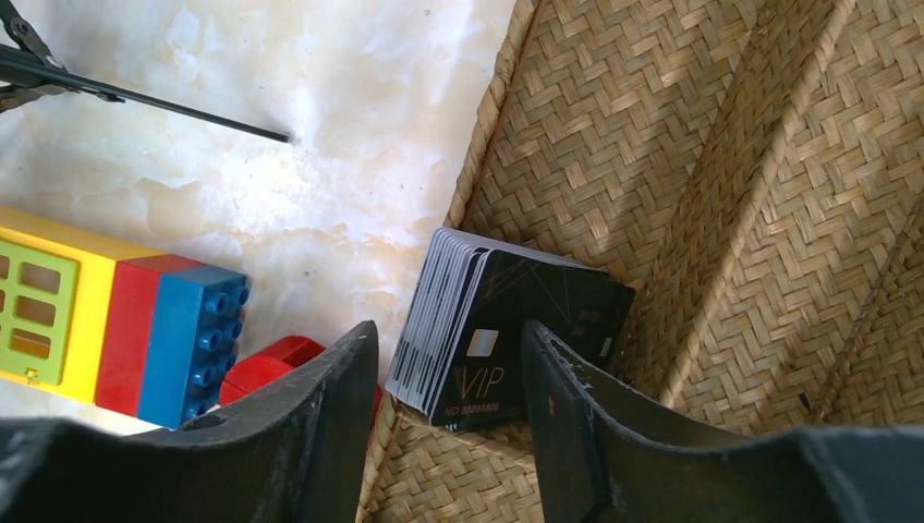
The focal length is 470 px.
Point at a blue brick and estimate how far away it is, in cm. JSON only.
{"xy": [203, 293], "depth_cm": 18.6}
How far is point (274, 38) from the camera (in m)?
0.202
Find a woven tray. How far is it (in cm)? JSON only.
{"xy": [697, 149], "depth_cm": 19.2}
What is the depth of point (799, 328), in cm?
19.4
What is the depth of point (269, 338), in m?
0.218
